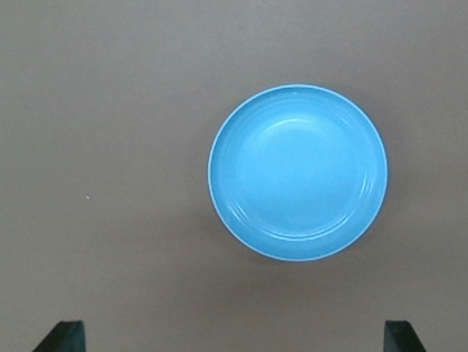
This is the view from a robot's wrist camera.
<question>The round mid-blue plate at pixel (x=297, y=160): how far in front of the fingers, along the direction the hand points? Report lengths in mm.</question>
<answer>Around 412 mm.</answer>
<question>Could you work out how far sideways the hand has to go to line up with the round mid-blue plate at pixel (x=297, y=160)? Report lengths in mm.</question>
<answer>43 mm right.</answer>
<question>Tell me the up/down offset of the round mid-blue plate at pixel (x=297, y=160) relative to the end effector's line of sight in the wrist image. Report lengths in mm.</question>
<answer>4 mm up.</answer>
